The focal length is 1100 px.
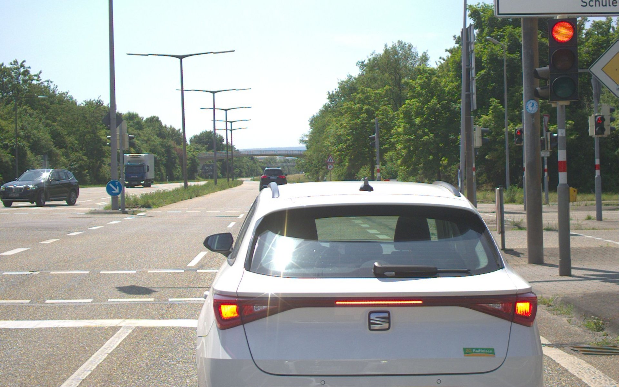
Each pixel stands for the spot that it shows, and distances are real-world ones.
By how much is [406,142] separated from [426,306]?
68.3 m

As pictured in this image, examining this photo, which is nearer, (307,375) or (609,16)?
(307,375)

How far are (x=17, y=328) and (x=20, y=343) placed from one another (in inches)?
36.3

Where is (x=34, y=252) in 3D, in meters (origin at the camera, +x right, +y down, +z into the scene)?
(-5.04, 1.15, 20.38)

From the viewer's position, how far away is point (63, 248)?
21.4 m

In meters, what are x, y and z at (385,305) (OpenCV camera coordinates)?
(0.33, 0.50, 4.76)

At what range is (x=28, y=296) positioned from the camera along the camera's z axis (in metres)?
13.3

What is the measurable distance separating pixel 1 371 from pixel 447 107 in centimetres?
5660

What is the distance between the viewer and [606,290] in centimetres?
1348

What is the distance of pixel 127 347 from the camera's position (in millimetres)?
9504

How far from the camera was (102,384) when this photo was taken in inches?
308

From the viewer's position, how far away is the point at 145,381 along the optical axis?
8.03 meters

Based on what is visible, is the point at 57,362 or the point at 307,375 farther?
the point at 57,362

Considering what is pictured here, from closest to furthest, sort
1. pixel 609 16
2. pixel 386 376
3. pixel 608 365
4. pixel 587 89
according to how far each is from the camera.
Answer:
pixel 386 376, pixel 608 365, pixel 587 89, pixel 609 16

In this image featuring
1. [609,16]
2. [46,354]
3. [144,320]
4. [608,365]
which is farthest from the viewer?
[609,16]

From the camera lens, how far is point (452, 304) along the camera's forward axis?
15.5 feet

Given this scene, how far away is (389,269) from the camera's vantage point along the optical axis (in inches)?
198

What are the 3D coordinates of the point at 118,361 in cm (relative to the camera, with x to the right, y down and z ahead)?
(-149, 134, 867)

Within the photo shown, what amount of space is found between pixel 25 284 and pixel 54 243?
8279mm

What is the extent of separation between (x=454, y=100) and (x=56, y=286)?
51392 millimetres

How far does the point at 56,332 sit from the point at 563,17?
982cm

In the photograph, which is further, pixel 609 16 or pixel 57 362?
pixel 609 16

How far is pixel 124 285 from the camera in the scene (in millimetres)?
14507
